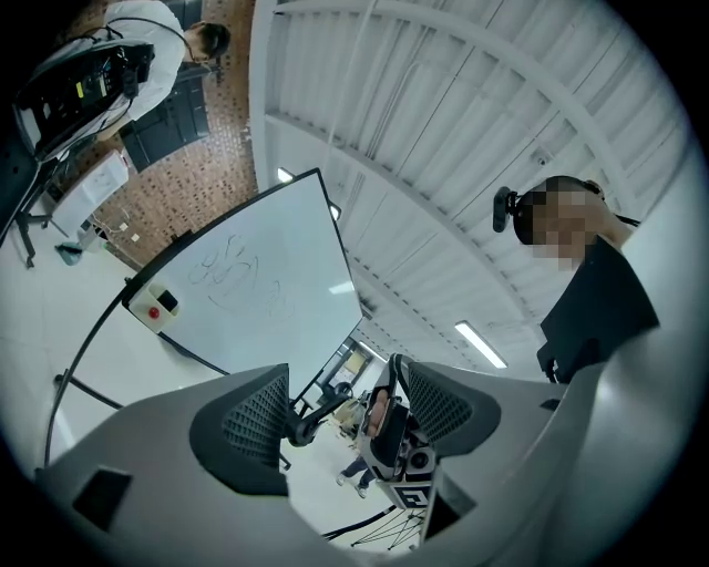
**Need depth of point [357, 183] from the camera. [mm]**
1982 mm

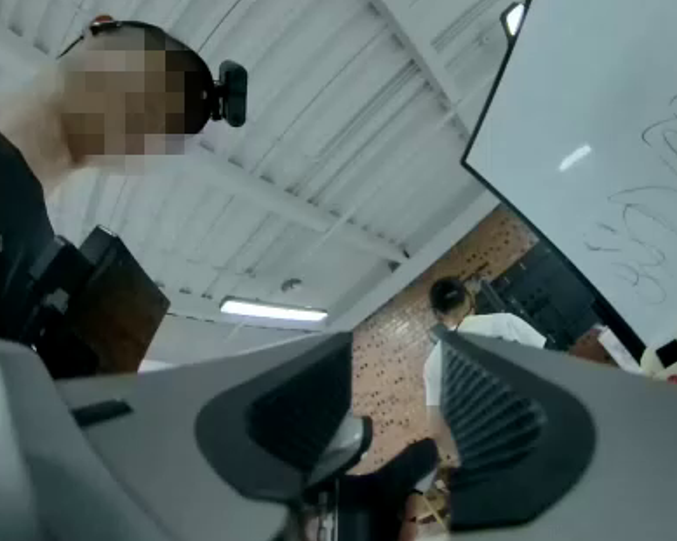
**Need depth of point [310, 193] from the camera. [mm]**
2227 mm

